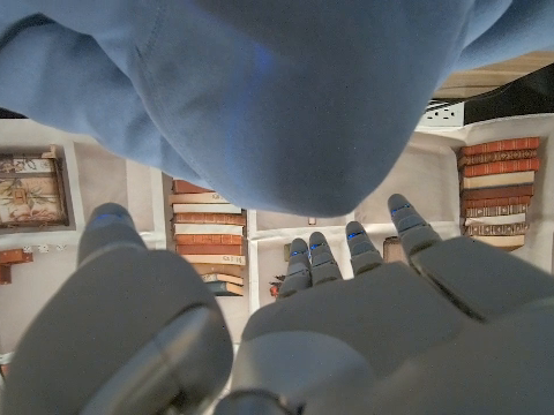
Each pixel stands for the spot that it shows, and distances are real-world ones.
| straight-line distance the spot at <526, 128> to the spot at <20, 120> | 90 cm |
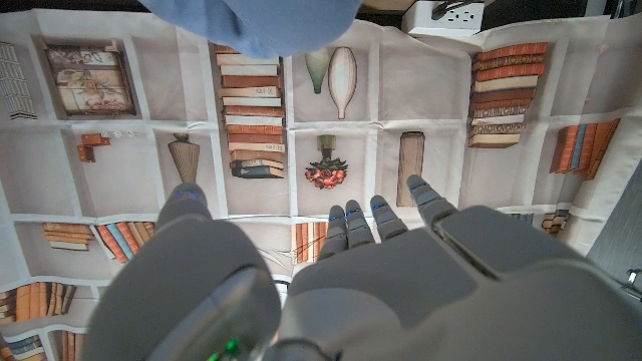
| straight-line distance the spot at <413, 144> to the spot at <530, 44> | 30 cm |
